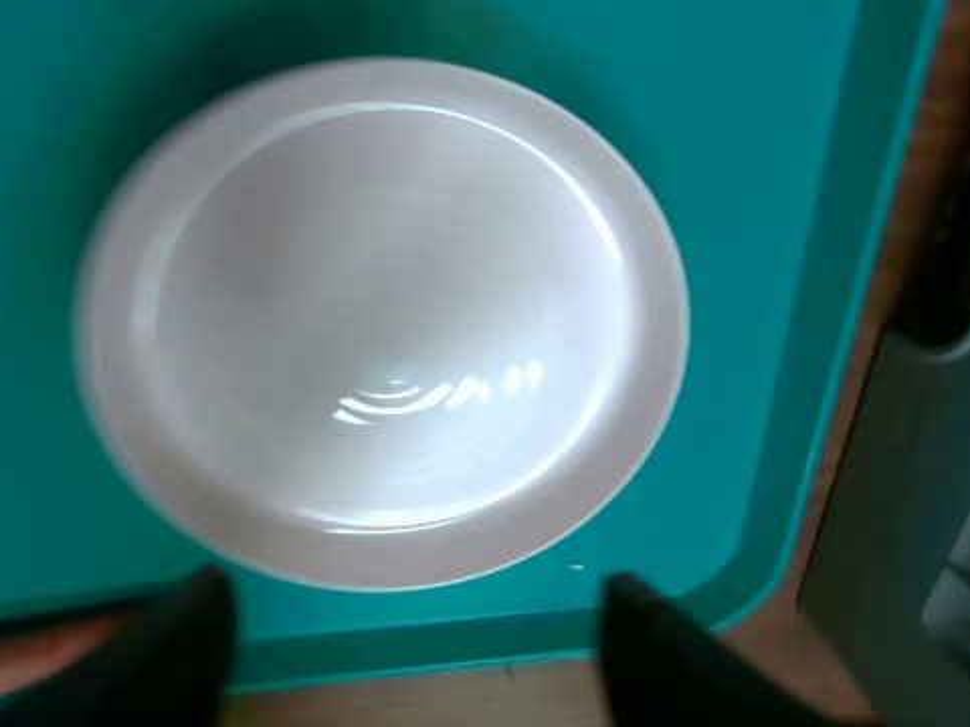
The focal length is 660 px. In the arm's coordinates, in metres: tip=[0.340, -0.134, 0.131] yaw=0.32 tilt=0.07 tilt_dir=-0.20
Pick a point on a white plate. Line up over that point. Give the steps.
White plate: pixel (384, 301)
Spot straight below the gripper: (393, 281)
Gap right in the image ≈ -0.002 m
Gap up in the image ≈ -0.007 m
Image right, in the arm's axes = (cos(yaw), sin(yaw)) = (cos(0.32), sin(0.32)) = (0.949, 0.315)
Image up, in the arm's axes = (-sin(yaw), cos(yaw)) = (-0.315, 0.949)
Move = gap right × image right + gap up × image up = -0.002 × (0.949, 0.315) + (-0.007) × (-0.315, 0.949) = (0.000, -0.007) m
New position = tip + move = (0.340, -0.134) + (0.000, -0.007) = (0.340, -0.141) m
Length of the move = √(0.000² + (-0.007)²) = 0.007 m
Lined up before moving (within 0.02 m)? 0.007 < 0.02, so yes
